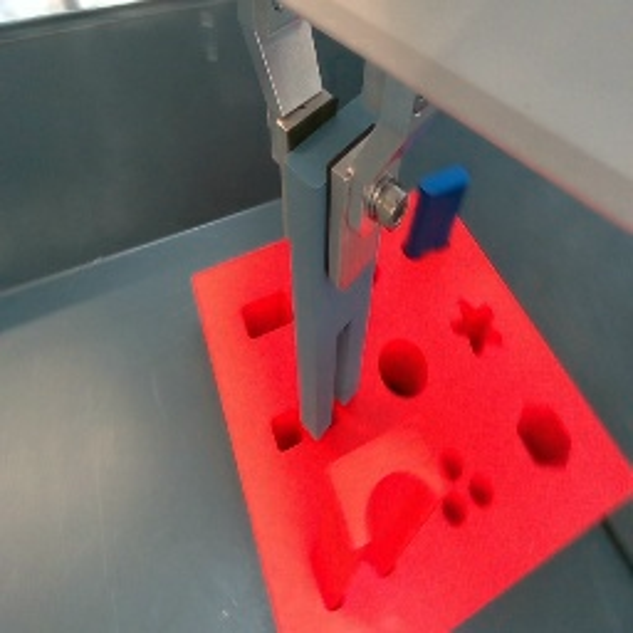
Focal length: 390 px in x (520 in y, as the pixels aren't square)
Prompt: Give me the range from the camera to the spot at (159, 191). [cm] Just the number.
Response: 36.0

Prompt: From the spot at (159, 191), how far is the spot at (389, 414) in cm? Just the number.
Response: 25.9

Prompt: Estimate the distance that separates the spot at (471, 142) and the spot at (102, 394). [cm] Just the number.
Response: 37.0

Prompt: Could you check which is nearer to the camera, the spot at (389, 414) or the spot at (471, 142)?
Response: spot at (389, 414)

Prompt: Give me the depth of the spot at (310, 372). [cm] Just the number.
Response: 19.7

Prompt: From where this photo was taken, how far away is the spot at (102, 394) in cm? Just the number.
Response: 30.4

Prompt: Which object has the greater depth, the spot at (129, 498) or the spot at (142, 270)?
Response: spot at (142, 270)

